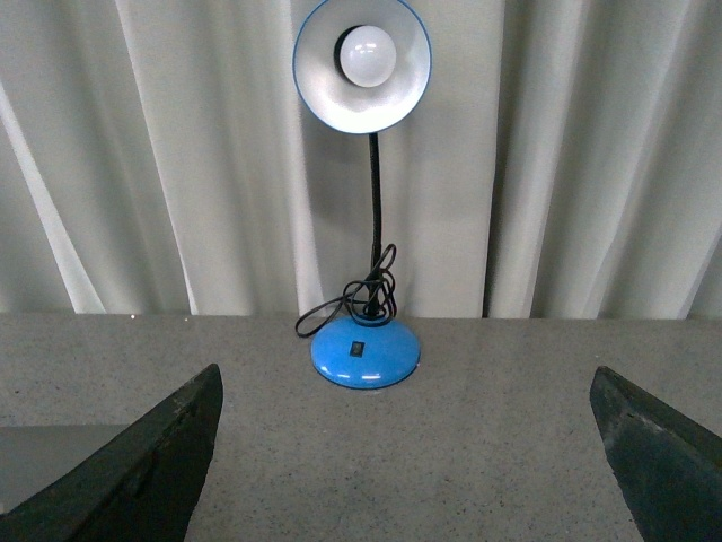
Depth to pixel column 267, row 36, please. ~49.1 centimetres
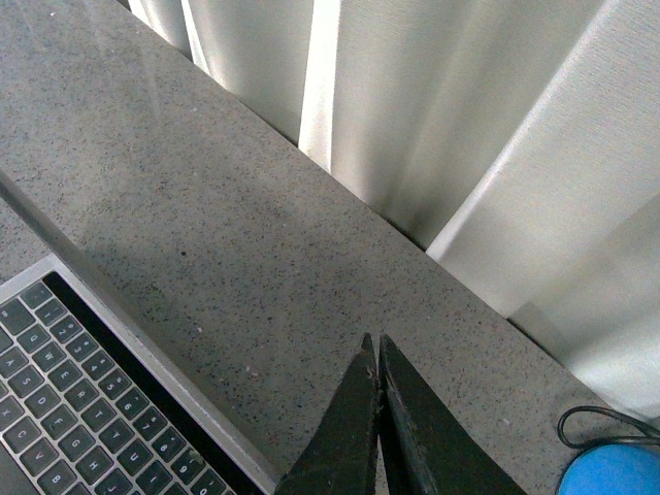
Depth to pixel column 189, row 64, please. ~46.5 centimetres
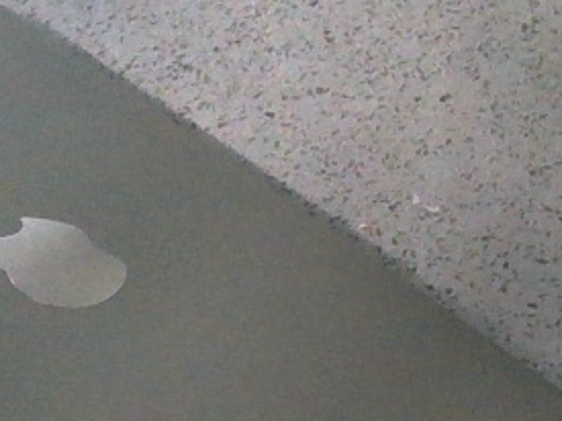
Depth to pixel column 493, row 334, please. ~24.5 centimetres
